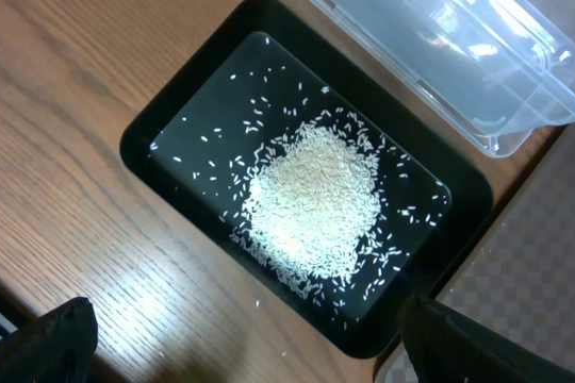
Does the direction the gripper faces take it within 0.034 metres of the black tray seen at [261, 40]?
No

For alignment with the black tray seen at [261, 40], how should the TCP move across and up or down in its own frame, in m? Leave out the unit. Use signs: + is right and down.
(0.01, -0.06)

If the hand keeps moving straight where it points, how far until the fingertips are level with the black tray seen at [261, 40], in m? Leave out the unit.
0.28

